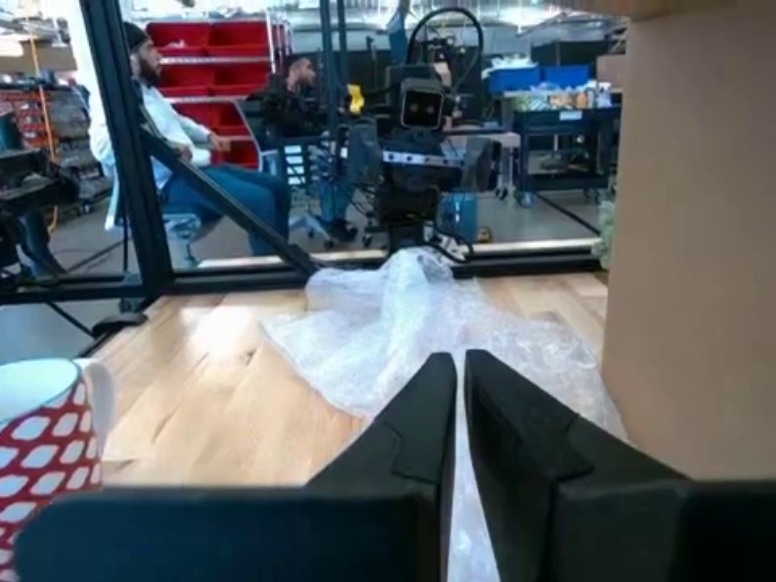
Approach-axis distance from fingertips to the mug, please. (Unit: mm) A rough figure will do. Reply in plain English. -> The mug lies ahead of the gripper tips, along the gripper axis, by 120 mm.
To point the jaws dead-on at the mug, how much should they move horizontally and vertically in the tool frame? (Unit: mm) A rough figure will do. Reply in plain English. -> To center the mug on the tool axis, the gripper moves 214 mm to the left and 101 mm down.
